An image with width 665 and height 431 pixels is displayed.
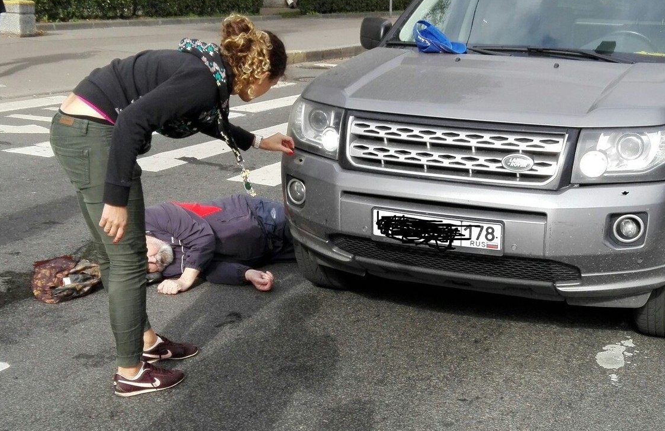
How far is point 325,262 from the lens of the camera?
4.19 meters

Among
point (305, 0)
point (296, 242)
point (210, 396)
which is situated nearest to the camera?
point (210, 396)

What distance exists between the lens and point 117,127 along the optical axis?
9.91ft

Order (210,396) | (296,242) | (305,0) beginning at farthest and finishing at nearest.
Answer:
(305,0) > (296,242) > (210,396)

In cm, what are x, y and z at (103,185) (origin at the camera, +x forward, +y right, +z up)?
(326, -84, 11)

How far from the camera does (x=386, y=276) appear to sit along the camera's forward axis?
4011 millimetres

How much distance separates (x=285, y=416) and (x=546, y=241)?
4.04 feet

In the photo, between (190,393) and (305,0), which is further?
(305,0)

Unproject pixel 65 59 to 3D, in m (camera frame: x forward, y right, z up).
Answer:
(14.51, -4.41, 2.58)

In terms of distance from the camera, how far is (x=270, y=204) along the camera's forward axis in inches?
206

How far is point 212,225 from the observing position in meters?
4.89

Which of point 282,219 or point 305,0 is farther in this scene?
point 305,0

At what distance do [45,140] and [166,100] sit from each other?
19.4ft

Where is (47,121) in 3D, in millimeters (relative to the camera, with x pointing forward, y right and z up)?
(9733, -3147, 1035)

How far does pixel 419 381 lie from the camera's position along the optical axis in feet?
12.0

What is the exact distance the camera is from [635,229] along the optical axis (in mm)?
3526

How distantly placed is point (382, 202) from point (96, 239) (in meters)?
1.18

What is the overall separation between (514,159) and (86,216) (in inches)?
67.4

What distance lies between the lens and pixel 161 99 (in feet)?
10.0

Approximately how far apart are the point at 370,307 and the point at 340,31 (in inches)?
754

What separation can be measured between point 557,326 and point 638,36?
1632 mm

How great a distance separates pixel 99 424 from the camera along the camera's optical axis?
326 cm

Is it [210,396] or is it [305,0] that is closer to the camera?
[210,396]
